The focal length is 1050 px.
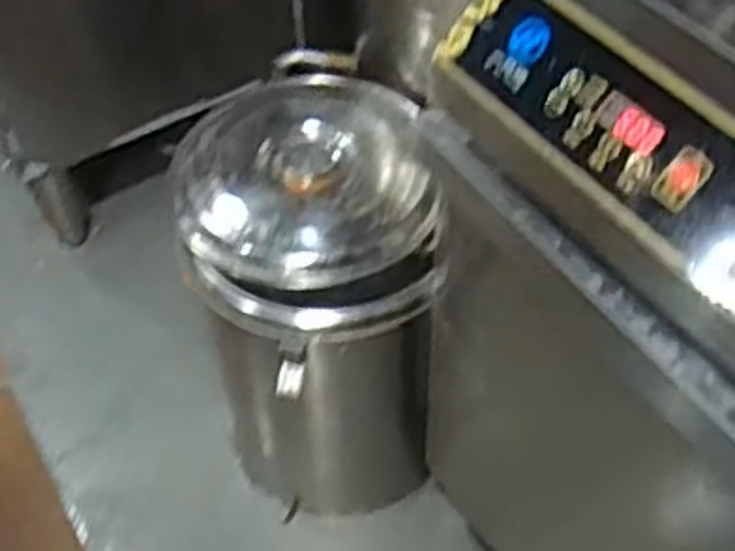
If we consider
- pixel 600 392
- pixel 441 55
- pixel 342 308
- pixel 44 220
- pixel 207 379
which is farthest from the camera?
pixel 44 220

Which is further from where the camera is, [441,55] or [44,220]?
[44,220]

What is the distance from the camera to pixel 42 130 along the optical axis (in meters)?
2.035

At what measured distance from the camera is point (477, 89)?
839 millimetres

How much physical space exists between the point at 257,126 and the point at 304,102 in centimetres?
6.8

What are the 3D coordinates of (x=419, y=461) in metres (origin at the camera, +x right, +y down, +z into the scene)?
(0.079, 0.285, 1.612)

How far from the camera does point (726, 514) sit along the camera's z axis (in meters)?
1.370

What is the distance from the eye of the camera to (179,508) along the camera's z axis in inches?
65.06

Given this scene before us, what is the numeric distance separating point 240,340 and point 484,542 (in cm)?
47.1

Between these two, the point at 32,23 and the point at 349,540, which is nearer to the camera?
the point at 349,540

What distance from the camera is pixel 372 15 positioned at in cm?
147.2

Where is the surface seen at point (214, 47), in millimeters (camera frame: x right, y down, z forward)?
(-281, -419, 1929)

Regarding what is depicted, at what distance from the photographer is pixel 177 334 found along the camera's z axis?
1827 millimetres

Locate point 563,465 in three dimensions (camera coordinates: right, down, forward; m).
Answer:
(0.280, 0.272, 1.519)

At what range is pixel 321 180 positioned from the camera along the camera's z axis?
4.364ft

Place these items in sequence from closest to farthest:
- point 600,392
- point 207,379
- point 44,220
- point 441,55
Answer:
point 441,55, point 600,392, point 207,379, point 44,220

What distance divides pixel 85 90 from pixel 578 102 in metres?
1.419

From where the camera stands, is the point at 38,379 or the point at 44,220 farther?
the point at 44,220

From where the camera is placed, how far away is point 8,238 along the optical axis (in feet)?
6.452

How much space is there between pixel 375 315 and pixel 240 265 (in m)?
0.197

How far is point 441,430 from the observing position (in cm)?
162.5

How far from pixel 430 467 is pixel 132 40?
969 millimetres

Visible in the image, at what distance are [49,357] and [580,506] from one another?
92.9 cm
